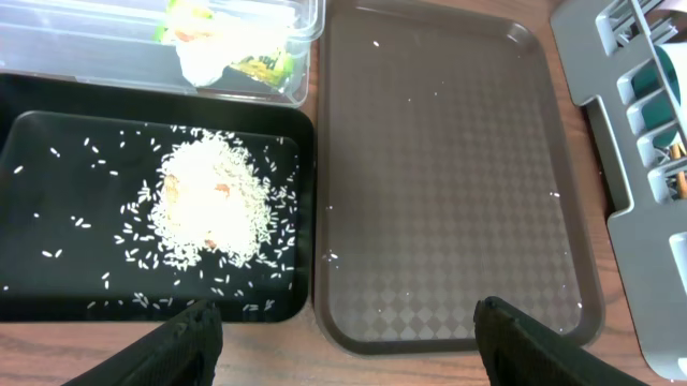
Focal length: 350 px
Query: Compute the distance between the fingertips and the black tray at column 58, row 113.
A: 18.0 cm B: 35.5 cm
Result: B
